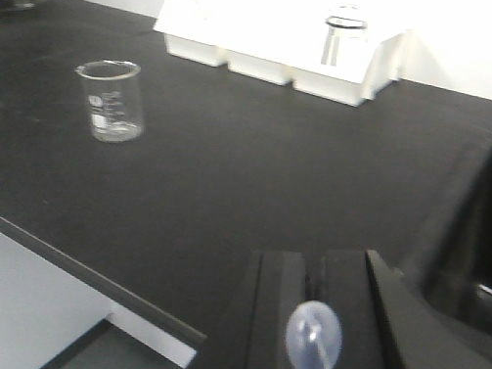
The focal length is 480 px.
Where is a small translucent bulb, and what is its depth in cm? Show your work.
Pixel: (314, 342)
Endpoints: (287, 348), (340, 348)
Size in pixels = 340 - 287 = 53 px
True size ≈ 1.0 cm
Depth = focal length * true size / size in pixels = 480 * 1.0 / 53 = 9.1 cm
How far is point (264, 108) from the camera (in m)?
0.806
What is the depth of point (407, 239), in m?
0.521
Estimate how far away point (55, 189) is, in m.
0.559
